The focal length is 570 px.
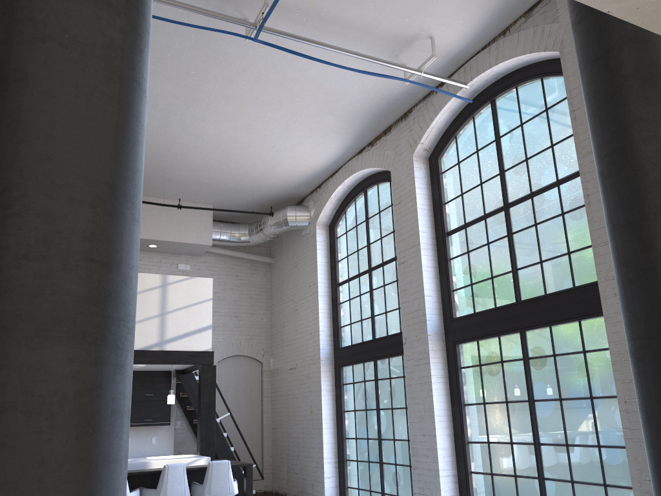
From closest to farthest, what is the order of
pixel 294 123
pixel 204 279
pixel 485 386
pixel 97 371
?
pixel 97 371 → pixel 485 386 → pixel 294 123 → pixel 204 279

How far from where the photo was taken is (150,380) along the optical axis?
9795mm

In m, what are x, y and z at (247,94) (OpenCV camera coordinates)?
(-1.06, -2.08, 7.34)

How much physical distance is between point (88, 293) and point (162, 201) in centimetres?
944

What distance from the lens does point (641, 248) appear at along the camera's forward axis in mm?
3063

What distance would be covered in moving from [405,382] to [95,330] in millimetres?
6735

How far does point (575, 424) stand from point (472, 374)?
4.89 feet

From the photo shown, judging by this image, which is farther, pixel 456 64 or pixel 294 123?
pixel 294 123

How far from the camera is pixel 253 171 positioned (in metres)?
9.62

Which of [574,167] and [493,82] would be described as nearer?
[574,167]

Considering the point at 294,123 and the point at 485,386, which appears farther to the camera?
the point at 294,123

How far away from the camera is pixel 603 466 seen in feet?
16.7

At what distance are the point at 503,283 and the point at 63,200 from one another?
553 cm

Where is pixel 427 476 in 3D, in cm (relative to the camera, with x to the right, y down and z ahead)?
(115, 260, 678)

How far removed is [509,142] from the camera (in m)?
6.50

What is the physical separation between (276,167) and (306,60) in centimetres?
300

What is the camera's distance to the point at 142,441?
9.80 m

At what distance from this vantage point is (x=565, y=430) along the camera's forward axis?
17.9 feet

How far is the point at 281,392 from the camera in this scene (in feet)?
36.0

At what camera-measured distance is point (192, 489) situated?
7.07 metres

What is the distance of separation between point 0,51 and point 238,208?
379 inches

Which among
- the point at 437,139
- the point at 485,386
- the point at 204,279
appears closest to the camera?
the point at 485,386

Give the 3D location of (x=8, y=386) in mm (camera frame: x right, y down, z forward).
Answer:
(-794, 320, 1412)
